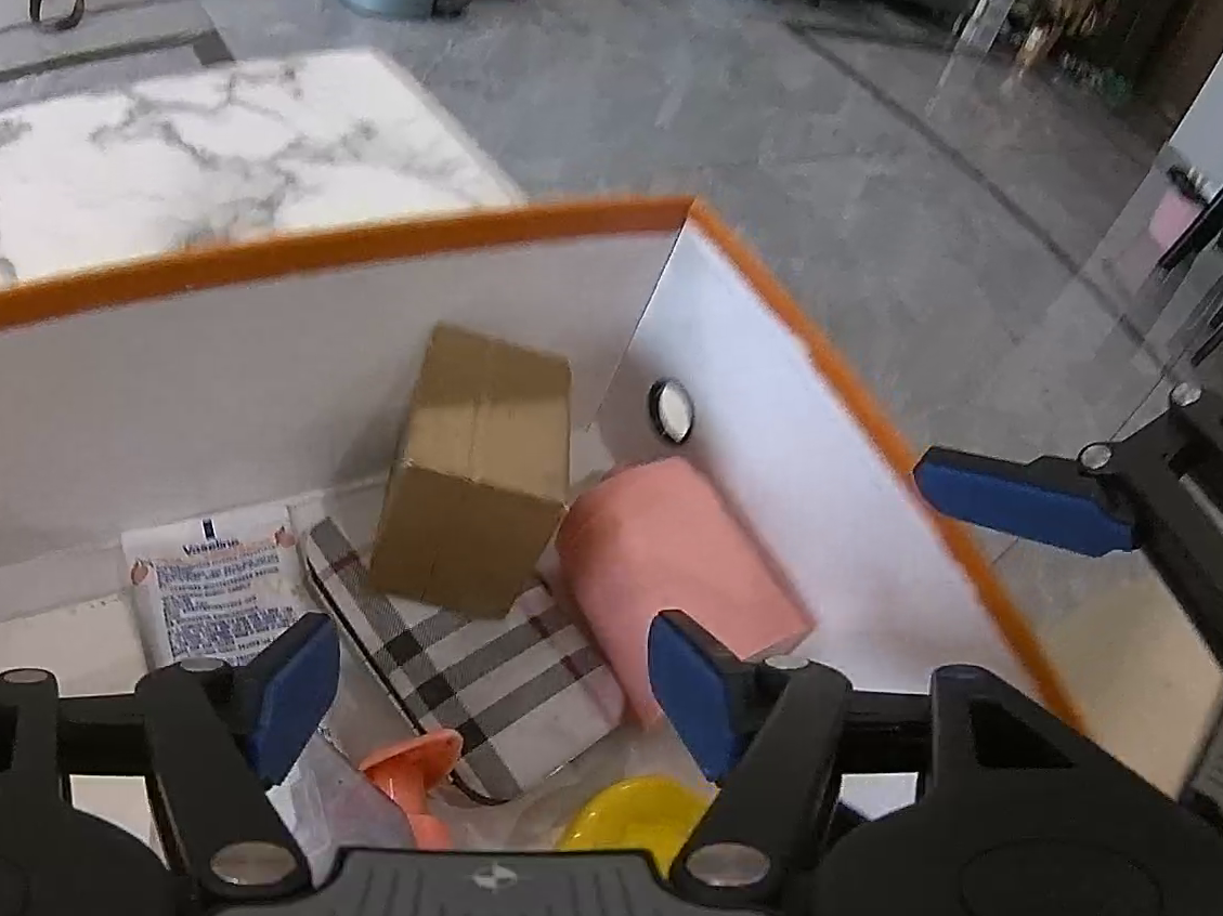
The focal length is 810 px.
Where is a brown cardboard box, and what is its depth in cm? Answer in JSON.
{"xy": [478, 471], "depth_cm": 20.1}
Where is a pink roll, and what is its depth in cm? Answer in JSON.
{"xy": [678, 559], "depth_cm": 23.4}
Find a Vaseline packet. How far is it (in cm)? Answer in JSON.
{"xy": [220, 590], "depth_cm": 23.7}
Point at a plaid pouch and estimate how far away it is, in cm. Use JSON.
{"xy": [492, 668], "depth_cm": 23.2}
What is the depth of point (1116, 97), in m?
3.303
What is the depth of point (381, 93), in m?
0.475
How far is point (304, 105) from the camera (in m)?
0.450
